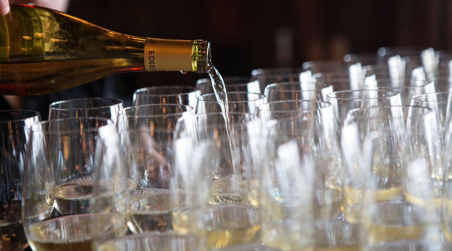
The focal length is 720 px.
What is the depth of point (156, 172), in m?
0.559
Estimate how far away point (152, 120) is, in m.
0.561
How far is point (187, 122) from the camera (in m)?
0.529
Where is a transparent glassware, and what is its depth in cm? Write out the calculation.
Location: (150, 161)
Opposite edges: (148, 231), (151, 105)
Apparent span = √((151 - 148)² + (231 - 105)²) = 126 px
Real span ≈ 9.8 cm
Distance = focal length × real span / apparent span = 720 × 9.8 / 126 = 56.0 cm
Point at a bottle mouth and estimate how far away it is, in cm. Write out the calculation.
Location: (201, 56)
Opposite edges: (200, 72), (201, 40)
Apparent span = √((201 - 200)² + (72 - 40)²) = 32 px
Real span ≈ 3.0 cm
Distance = focal length × real span / apparent span = 720 × 3.0 / 32 = 67.5 cm
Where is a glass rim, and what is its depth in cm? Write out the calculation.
Location: (386, 107)
Opposite edges: (347, 111), (432, 109)
Apparent span = √((432 - 347)² + (111 - 109)²) = 85 px
Real span ≈ 6.4 cm
Distance = focal length × real span / apparent span = 720 × 6.4 / 85 = 54.2 cm
